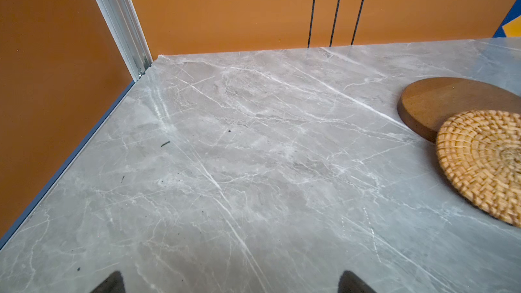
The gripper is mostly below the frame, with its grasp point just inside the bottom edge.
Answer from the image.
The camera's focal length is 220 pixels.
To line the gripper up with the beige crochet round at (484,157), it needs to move 21 cm right.
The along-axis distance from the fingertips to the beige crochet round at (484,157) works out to 10 cm.
